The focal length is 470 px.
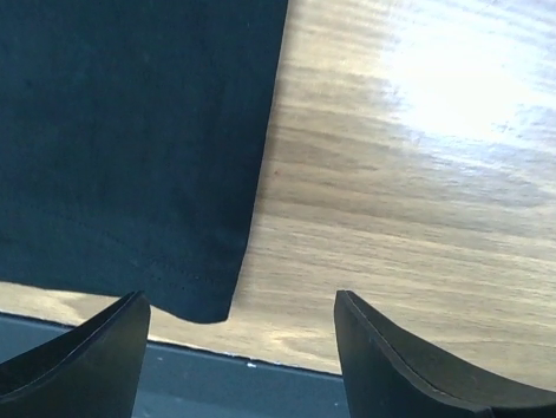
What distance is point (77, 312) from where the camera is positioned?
0.222 m

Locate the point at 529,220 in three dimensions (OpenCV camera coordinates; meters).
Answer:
(0.094, 0.004, 0.177)

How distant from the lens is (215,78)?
158 mm

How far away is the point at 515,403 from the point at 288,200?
0.127m

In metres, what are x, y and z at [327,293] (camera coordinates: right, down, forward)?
(0.022, 0.037, 0.203)

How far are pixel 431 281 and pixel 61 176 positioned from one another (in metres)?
0.156

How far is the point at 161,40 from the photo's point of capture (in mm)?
153

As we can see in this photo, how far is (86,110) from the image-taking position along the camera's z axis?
167 mm

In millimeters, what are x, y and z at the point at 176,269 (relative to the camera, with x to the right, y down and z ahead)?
(-43, 26, 194)

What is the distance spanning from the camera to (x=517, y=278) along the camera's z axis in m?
0.191

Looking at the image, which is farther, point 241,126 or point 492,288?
point 492,288

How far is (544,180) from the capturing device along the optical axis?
169mm

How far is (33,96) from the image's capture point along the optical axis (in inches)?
6.49

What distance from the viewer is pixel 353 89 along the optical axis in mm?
158

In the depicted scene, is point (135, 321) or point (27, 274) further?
point (27, 274)

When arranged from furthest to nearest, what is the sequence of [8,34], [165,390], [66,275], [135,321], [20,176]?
[165,390]
[66,275]
[20,176]
[8,34]
[135,321]

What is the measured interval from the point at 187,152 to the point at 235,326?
0.295 ft

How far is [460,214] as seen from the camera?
0.585 feet

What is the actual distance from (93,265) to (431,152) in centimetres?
14.6

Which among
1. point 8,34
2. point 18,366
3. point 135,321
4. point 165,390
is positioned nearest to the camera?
point 18,366

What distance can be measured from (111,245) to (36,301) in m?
0.065

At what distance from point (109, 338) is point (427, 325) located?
0.148 metres

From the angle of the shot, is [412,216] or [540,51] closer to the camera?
[540,51]
